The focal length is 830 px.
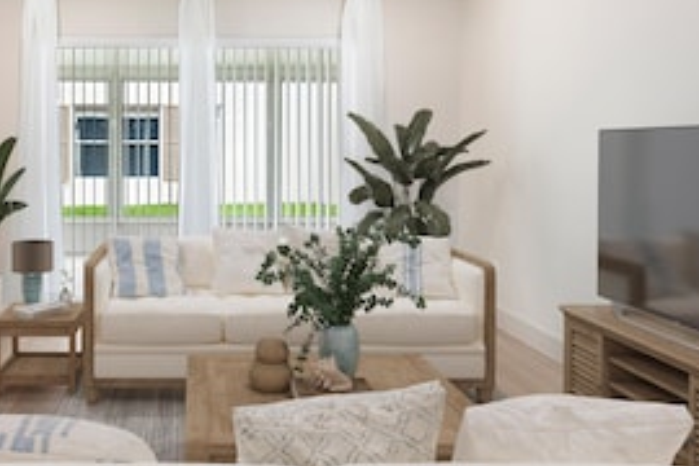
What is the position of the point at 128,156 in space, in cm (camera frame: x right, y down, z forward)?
(-181, -62, 653)

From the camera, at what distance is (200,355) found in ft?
13.0

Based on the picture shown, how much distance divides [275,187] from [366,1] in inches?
64.2

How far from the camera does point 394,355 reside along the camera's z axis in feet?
13.5

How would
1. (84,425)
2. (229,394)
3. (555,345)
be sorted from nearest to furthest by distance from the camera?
(84,425), (229,394), (555,345)

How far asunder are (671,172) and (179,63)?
377 centimetres

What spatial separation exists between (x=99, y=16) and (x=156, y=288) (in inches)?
111

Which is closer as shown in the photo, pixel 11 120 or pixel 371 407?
pixel 371 407

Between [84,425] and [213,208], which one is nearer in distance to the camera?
[84,425]

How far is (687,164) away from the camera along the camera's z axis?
3688 millimetres

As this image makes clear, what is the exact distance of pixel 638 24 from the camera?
4.36 metres

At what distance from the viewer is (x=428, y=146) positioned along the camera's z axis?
5767 mm

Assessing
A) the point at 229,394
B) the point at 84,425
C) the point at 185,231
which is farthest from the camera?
the point at 185,231

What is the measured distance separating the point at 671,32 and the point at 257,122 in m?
3.34

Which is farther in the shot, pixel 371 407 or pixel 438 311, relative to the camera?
pixel 438 311

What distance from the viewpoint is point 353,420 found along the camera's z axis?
1702 mm

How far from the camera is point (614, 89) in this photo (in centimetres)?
459

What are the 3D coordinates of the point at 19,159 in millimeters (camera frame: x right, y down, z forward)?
(-2538, -559, 6032)

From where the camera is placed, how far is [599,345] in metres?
4.08

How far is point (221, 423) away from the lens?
2839mm

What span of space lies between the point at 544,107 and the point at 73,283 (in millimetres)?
3682

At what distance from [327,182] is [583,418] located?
5.05 meters

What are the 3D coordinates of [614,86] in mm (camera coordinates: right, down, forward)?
(1348, -778, 4586)
